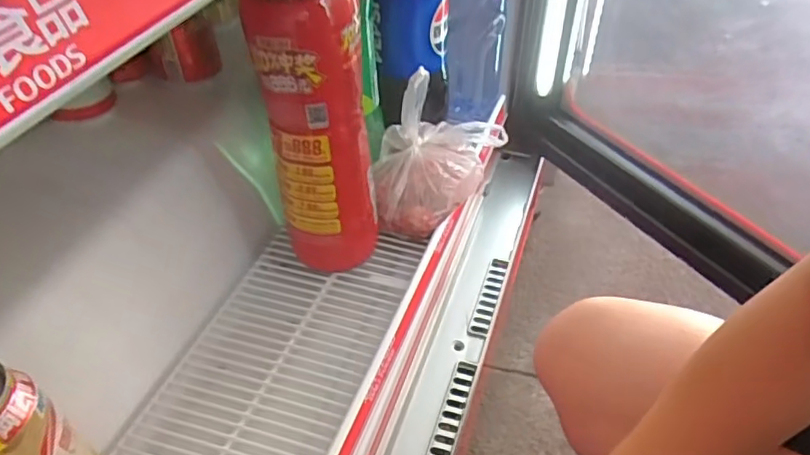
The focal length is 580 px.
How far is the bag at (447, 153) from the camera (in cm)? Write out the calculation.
Opposite edges: (422, 67), (413, 238)
Real size ≈ 18.1 cm
Size in pixels = √((422 - 413)² + (238 - 67)²) = 171 px
Distance from the camera = focal length × real size / size in pixels = 580 × 18.1 / 171 = 61.4 cm
